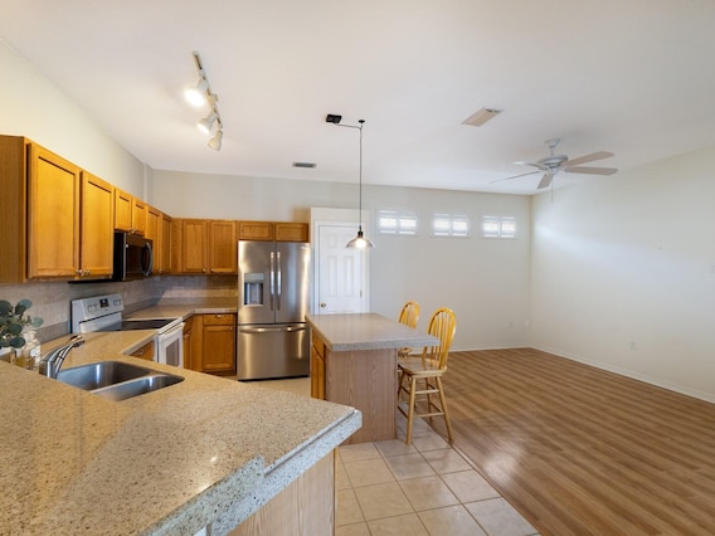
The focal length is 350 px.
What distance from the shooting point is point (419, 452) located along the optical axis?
8.88 feet

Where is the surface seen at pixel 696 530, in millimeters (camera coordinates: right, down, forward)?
(1846, 1429, 1938)

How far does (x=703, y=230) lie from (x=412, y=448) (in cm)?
406

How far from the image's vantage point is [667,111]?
300 centimetres

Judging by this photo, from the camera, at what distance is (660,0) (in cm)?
179

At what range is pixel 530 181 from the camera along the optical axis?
535cm

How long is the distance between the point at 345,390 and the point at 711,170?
459 centimetres

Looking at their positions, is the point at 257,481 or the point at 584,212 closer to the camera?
the point at 257,481

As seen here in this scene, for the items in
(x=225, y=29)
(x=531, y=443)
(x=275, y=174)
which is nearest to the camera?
(x=225, y=29)

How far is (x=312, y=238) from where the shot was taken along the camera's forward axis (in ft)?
16.1

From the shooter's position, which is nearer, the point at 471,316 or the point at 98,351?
the point at 98,351

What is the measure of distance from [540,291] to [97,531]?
6.70 meters

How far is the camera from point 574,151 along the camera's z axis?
4001mm

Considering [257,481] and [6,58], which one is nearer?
[257,481]

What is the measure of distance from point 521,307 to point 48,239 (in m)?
6.44

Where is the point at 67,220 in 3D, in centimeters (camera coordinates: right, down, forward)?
(-179, -29, 217)

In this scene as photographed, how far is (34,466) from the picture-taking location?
0.58 m

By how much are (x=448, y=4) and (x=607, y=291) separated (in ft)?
15.5

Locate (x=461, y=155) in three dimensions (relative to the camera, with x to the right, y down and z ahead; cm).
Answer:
(121, -131, 412)

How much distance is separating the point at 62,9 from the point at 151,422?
89.9 inches

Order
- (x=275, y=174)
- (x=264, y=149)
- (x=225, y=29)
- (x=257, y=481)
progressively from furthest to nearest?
(x=275, y=174) > (x=264, y=149) > (x=225, y=29) > (x=257, y=481)

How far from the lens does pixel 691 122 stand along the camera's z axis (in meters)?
3.23

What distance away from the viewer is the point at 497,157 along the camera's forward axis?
13.8ft
